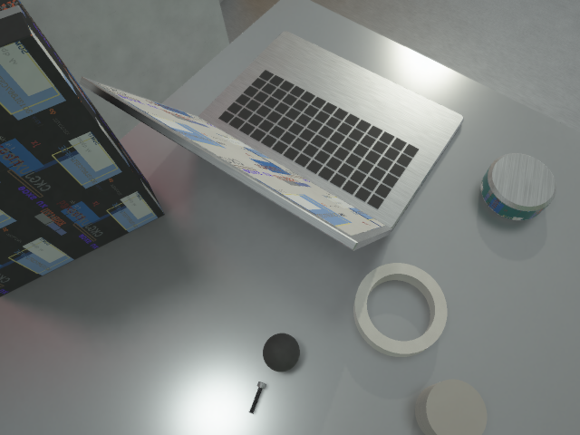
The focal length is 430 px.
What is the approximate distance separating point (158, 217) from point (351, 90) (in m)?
0.327

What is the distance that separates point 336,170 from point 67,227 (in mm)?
325

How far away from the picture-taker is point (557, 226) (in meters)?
0.519

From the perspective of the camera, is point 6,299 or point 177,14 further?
point 177,14

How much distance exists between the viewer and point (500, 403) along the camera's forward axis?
0.436 meters

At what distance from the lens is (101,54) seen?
77.9 centimetres

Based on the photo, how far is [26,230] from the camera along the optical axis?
46.3cm

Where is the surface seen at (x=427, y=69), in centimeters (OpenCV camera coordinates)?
(21.5, -23.1, 64.9)

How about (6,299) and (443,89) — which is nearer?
(6,299)

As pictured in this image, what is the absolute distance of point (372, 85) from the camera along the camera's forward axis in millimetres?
625

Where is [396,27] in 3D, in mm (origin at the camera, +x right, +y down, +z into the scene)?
(427, -760, 1672)

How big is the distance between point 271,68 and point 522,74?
4.225 feet

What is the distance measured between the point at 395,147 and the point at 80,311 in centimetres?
44.3

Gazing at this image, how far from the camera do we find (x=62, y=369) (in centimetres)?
48.8

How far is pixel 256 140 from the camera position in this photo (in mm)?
594

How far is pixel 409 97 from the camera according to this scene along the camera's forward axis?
611 millimetres

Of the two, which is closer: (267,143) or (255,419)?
(255,419)
